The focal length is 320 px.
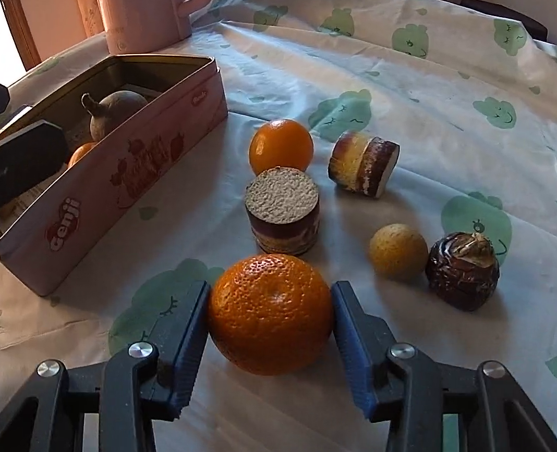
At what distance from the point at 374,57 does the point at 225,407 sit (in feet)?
1.075

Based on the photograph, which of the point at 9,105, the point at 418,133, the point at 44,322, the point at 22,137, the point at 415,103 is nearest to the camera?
the point at 22,137

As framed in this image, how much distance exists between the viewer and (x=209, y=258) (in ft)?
0.503

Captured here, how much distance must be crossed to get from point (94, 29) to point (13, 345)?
1028 mm

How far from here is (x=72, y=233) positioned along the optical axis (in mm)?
150

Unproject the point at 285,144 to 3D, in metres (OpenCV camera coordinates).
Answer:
(0.004, -0.043, 0.166)

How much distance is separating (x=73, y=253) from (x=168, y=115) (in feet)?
0.338

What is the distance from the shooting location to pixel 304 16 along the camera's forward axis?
34.4 centimetres

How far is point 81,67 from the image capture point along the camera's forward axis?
0.381 meters

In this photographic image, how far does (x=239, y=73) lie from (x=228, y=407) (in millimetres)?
282

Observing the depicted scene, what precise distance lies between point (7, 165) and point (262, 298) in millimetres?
89

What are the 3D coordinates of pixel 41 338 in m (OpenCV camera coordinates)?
(-0.123, 0.062, 0.127)

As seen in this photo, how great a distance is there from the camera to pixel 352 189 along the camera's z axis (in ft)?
0.540

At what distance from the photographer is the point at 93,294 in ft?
0.472

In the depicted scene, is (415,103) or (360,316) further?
(415,103)

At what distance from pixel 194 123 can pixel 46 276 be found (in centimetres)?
13.9

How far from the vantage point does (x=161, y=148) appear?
0.622 ft

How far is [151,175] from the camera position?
190 mm

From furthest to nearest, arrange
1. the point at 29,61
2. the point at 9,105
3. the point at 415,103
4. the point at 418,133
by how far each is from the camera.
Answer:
the point at 29,61 > the point at 9,105 > the point at 415,103 > the point at 418,133

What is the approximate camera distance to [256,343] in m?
0.095

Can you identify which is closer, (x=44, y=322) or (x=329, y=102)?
(x=44, y=322)

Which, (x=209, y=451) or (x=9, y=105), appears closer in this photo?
(x=209, y=451)

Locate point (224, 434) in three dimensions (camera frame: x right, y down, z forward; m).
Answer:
(-0.020, 0.079, 0.102)
